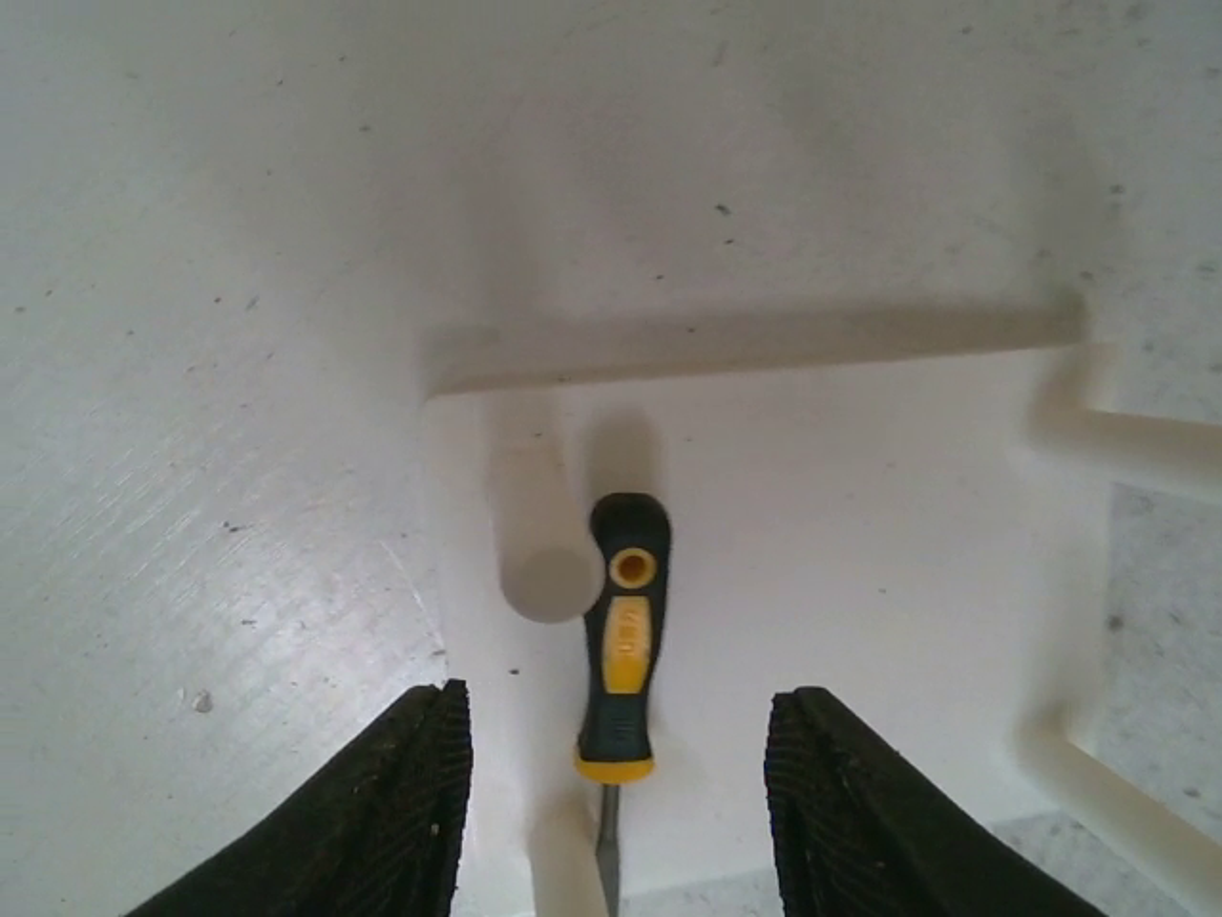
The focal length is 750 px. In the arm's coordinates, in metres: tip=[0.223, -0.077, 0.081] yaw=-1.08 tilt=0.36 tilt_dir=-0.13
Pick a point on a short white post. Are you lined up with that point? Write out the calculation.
Short white post: pixel (539, 545)
Going straight down, the gripper lands at: (578, 611)
Offset right in the picture ≈ -0.010 m
Offset up in the picture ≈ 0.022 m
Picture right, in the arm's axes = (cos(yaw), sin(yaw)) = (cos(-1.08), sin(-1.08)) = (0.471, -0.882)
Picture up, in the arm's axes = (-sin(yaw), cos(yaw)) = (0.882, 0.471)
Move = offset right · picture right + offset up · picture up = -0.010 · (0.471, -0.882) + 0.022 · (0.882, 0.471) = (0.015, 0.019) m
Target = tip + move = (0.223, -0.077) + (0.015, 0.019) = (0.238, -0.058) m
Distance to move = √(0.015² + 0.019²) = 0.024 m
Lined up (within 0.02 m)? 0.024 ≥ 0.02, so no
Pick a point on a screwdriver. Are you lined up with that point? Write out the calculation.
Screwdriver: pixel (621, 640)
Going straight down, the gripper lands at: (578, 611)
Offset right in the picture ≈ 0.007 m
Offset up in the picture ≈ -0.006 m
Picture right, in the arm's axes = (cos(yaw), sin(yaw)) = (cos(-1.08), sin(-1.08)) = (0.471, -0.882)
Picture up, in the arm's axes = (-sin(yaw), cos(yaw)) = (0.882, 0.471)
Move = offset right · picture right + offset up · picture up = 0.007 · (0.471, -0.882) + (-0.006) · (0.882, 0.471) = (-0.002, -0.009) m
Target = tip + move = (0.223, -0.077) + (-0.002, -0.009) = (0.221, -0.086) m
Distance to move = √((-0.002)² + (-0.009)²) = 0.009 m
Lined up (within 0.02 m)? 0.009 < 0.02, so yes
